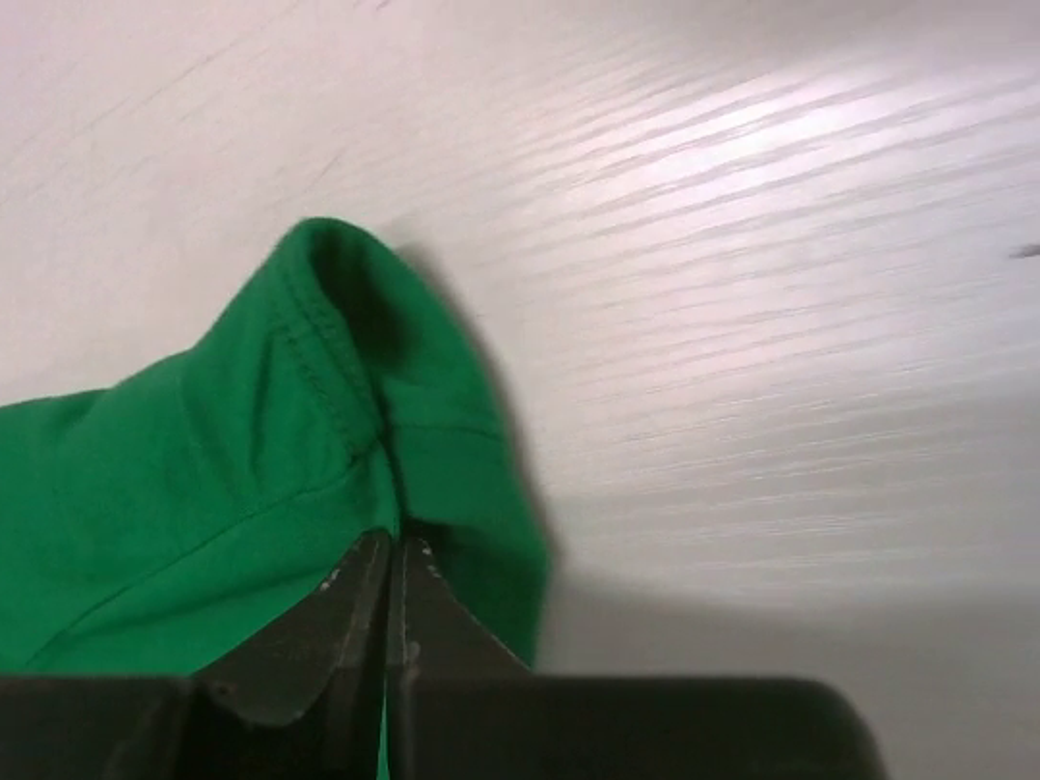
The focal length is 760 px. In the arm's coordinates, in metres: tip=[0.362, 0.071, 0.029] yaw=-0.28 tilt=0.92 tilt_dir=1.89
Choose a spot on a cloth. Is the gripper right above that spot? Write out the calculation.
Cloth: pixel (174, 502)
Where the gripper would land: (443, 540)
Offset right in the picture: about -0.065 m
Offset up in the picture: about 0.004 m
Picture right, in the arm's axes = (cos(yaw), sin(yaw)) = (cos(-0.28), sin(-0.28)) = (0.961, -0.276)
Picture up, in the arm's axes = (-sin(yaw), cos(yaw)) = (0.276, 0.961)
Move = offset right * picture right + offset up * picture up = -0.065 * (0.961, -0.276) + 0.004 * (0.276, 0.961) = (-0.061, 0.022) m
Goal = tip + move = (0.362, 0.071) + (-0.061, 0.022) = (0.301, 0.093) m
Length of the move = sqrt((-0.061)^2 + 0.022^2) = 0.065 m
Lined up (within 0.02 m)? 0.065 >= 0.02, so no
